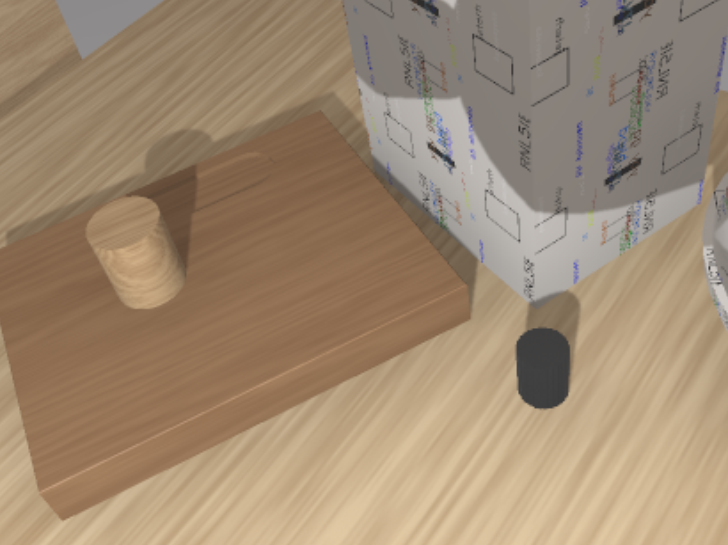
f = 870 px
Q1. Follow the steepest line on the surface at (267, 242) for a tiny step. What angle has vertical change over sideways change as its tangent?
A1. 0°

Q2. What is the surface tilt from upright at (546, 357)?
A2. 89°

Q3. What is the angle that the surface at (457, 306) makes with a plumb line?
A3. 0°

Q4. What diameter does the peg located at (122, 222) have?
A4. 3.3 cm

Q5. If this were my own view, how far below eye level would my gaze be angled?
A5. 46°

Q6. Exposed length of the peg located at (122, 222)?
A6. 3.9 cm

